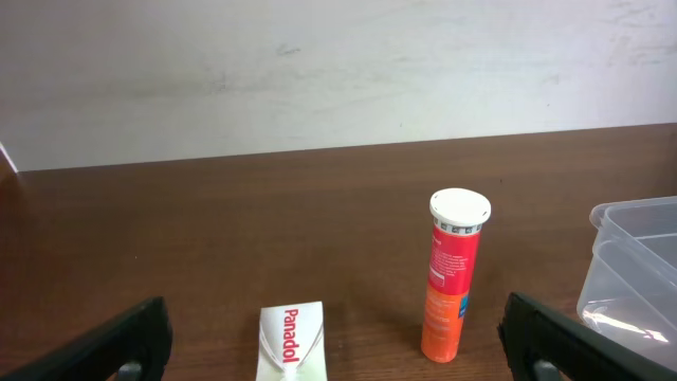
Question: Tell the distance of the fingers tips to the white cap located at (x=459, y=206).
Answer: Distance is 12.9cm.

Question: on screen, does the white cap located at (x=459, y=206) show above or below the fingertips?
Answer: The white cap located at (x=459, y=206) appears above the fingertips in the image.

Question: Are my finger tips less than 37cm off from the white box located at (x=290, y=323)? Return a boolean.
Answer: True

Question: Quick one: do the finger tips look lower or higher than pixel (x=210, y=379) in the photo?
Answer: In the photo, the finger tips appear higher than pixel (x=210, y=379).

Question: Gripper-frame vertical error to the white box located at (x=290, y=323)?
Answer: Move the gripper 13.4cm down.

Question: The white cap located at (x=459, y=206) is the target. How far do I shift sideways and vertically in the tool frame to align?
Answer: Move 7.1cm to the right and 2.4cm down.

